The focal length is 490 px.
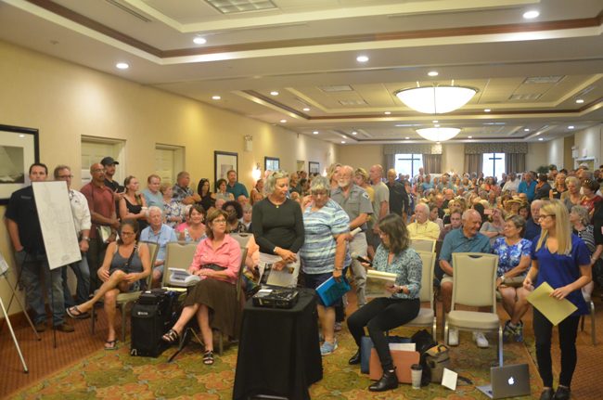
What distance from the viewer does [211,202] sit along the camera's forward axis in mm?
8508

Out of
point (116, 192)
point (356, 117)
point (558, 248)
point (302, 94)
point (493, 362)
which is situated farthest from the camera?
point (356, 117)

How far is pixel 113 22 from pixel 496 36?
3986 millimetres

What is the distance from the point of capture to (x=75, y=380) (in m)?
3.83

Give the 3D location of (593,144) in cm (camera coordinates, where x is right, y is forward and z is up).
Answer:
(822, 1384, 157)

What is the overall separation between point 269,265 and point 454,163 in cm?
2059

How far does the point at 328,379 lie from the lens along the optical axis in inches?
151

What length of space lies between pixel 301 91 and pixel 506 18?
5254 millimetres

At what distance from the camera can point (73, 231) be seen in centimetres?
482

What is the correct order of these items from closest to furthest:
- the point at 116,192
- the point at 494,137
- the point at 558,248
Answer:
the point at 558,248
the point at 116,192
the point at 494,137

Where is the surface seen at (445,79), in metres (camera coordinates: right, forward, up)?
(2.13, 7.25, 1.78)

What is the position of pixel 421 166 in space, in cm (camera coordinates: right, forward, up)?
(584, 2389, 162)

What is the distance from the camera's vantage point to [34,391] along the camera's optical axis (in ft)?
12.0

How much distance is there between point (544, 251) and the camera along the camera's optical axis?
331 cm

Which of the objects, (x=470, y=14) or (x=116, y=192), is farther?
(x=116, y=192)

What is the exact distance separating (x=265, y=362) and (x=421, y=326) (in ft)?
4.32

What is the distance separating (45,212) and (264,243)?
2041 mm

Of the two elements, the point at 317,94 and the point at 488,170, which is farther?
the point at 488,170

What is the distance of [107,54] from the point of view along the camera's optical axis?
5.65m

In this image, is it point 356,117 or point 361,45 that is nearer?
point 361,45

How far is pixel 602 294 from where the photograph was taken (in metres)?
6.27

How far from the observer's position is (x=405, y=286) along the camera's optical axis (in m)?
3.79

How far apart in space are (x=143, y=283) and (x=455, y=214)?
11.3 feet
